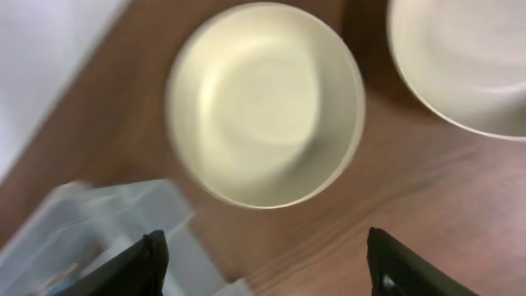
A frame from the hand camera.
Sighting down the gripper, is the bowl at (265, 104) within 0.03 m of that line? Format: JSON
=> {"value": true}
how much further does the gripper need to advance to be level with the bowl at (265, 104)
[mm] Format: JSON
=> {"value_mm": 239}
